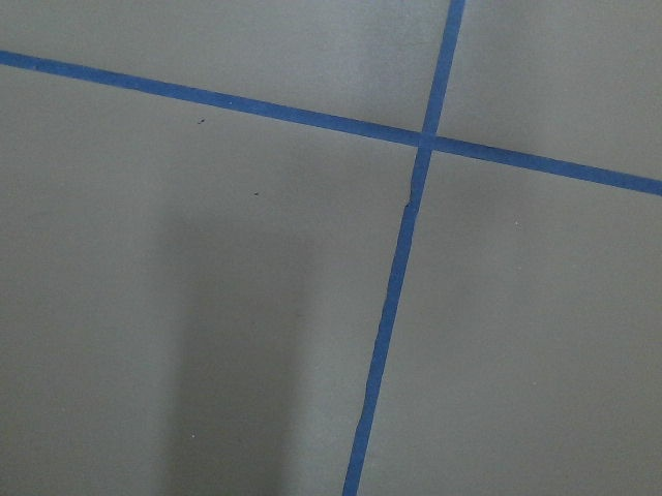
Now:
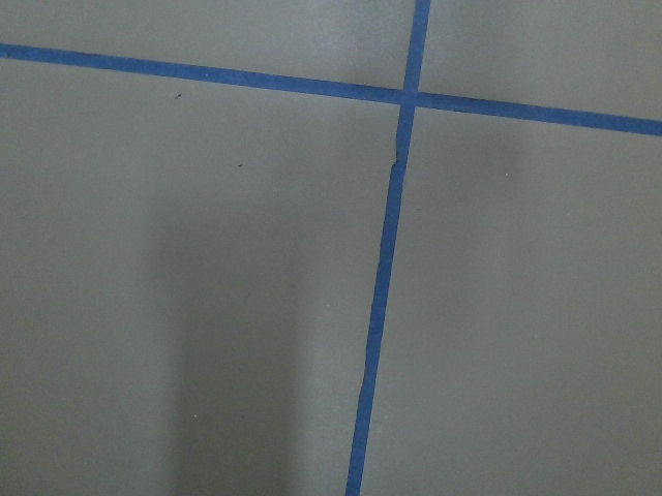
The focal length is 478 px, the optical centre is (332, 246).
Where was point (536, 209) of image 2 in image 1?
[543, 258]
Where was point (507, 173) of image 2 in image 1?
[517, 221]
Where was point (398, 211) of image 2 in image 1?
[408, 250]
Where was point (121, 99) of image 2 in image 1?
[144, 120]
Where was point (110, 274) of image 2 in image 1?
[119, 290]
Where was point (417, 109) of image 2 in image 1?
[434, 152]
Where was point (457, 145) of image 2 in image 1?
[470, 190]
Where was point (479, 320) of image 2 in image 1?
[480, 363]
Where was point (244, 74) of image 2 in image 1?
[267, 106]
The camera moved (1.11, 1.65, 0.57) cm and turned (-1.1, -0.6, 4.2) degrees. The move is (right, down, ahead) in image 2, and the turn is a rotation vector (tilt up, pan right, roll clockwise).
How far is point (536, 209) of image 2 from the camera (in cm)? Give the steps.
In image 1: (543, 258)
Lens distortion: small
With the camera's turn undone = (543, 258) rotated by (1.1, 0.6, -4.2) degrees = (549, 233)
Disparity in y = 233 - 209 = 24 px
Pixels from centre = 233 - 246 = -13 px
Depth = (focal length * move down - pixels from centre * move ahead) / disparity = (478 * 1.65 - (-13) * 0.57) / 24 = (788.7 - (-7.41)) / 24 = 796.11 / 24 = 33.2 cm
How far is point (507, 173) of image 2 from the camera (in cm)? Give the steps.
In image 1: (517, 221)
Lens distortion: small
With the camera's turn undone = (517, 221) rotated by (1.1, 0.6, -4.2) degrees = (520, 198)
Disparity in y = 198 - 173 = 25 px
Pixels from centre = 198 - 246 = -48 px
Depth = (focal length * move down - pixels from centre * move ahead) / disparity = (478 * 1.65 - (-48) * 0.57) / 25 = (788.7 - (-27.36)) / 25 = 816.06 / 25 = 32.6 cm
